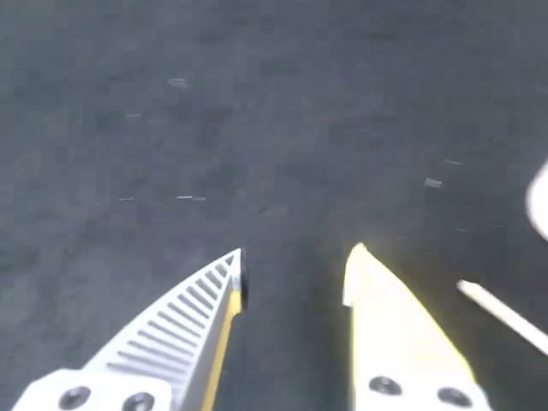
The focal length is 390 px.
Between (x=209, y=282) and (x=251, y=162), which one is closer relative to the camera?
(x=209, y=282)

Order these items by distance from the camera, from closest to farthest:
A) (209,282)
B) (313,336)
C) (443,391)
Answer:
(443,391) < (209,282) < (313,336)

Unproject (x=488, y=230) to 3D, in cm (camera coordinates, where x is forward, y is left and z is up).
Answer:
(18.5, -10.6, -1.4)

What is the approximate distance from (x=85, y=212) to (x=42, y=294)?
0.040 meters

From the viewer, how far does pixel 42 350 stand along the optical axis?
6.71 inches

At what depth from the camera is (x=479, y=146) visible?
19.0 centimetres

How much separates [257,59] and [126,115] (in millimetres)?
69

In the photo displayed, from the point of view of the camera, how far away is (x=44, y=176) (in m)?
0.180

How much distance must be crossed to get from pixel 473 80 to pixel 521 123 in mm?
32

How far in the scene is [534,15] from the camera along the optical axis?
0.201 metres

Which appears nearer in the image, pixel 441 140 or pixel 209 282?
pixel 209 282

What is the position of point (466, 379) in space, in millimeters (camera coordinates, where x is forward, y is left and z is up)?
(76, -39, -35)

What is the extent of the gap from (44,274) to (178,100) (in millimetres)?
100

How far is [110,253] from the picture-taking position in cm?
17.7

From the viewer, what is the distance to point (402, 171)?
18.7 cm

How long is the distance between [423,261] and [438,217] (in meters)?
0.022

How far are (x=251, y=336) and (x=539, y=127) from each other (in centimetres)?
17.3

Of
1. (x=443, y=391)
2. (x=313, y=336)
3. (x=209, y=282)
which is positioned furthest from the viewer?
(x=313, y=336)

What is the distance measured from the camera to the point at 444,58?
195 millimetres

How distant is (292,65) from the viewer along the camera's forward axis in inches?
7.54

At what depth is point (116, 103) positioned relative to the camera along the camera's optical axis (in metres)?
0.186

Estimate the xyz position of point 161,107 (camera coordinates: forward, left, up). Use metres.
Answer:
(0.186, 0.049, 0.044)
